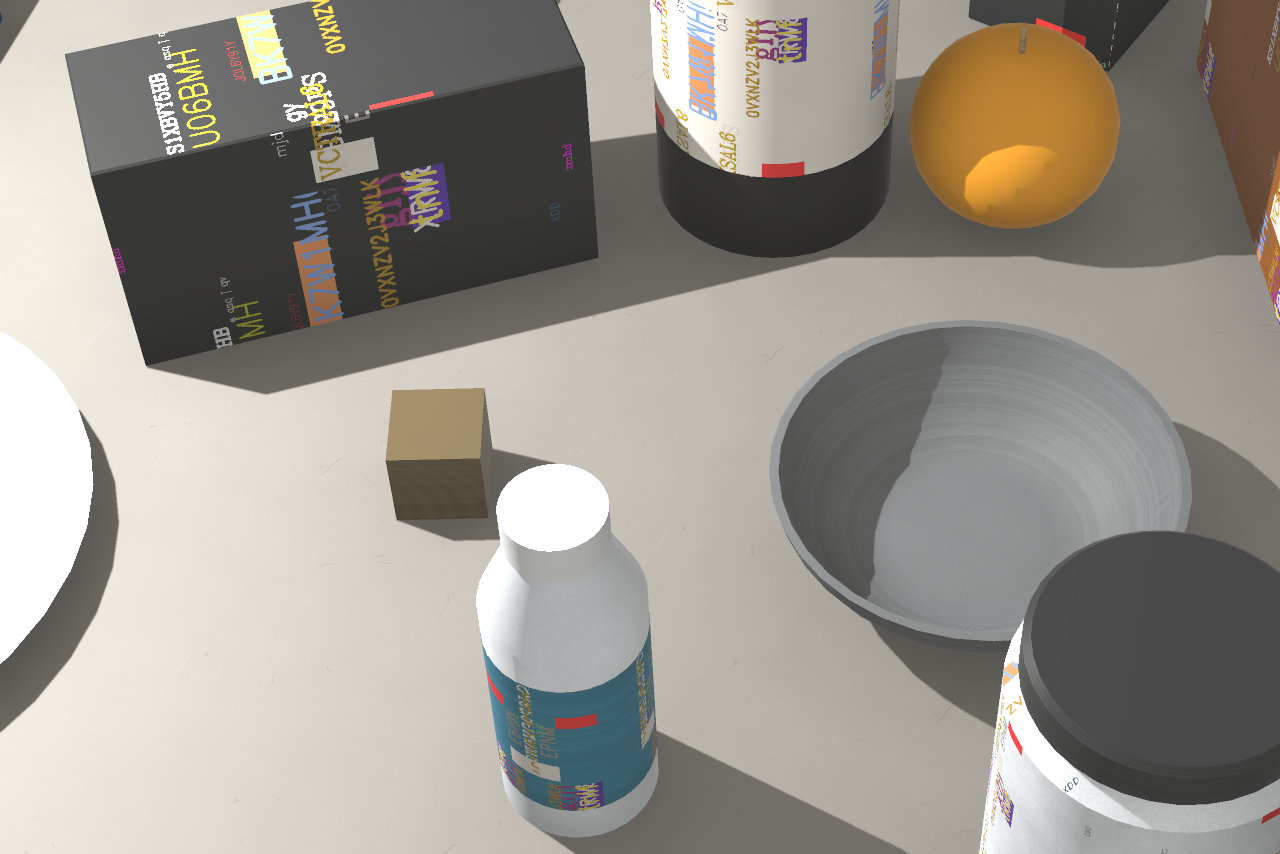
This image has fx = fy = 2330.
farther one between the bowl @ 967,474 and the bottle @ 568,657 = The bowl
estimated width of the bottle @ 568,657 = 4.7 centimeters
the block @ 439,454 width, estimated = 3.5 centimeters
